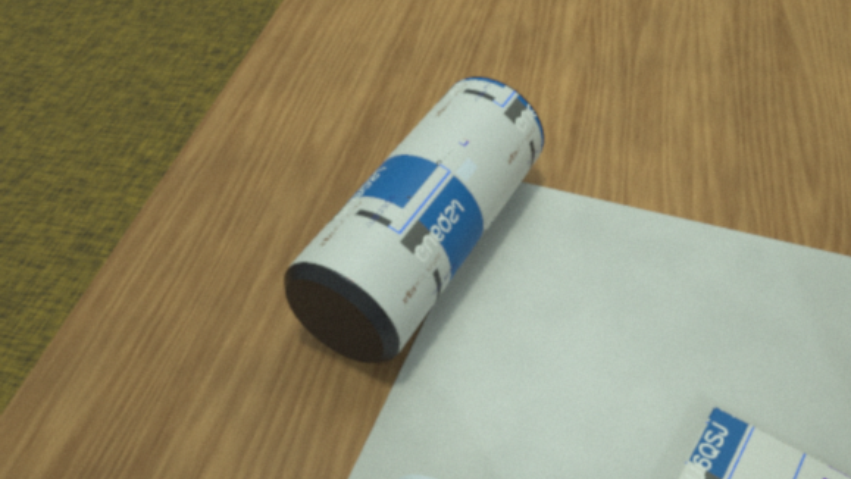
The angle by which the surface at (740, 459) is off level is 0°.
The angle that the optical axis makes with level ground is 48°.
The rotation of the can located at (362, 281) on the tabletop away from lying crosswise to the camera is 59°.
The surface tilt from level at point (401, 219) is 20°.
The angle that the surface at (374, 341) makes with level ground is 90°.
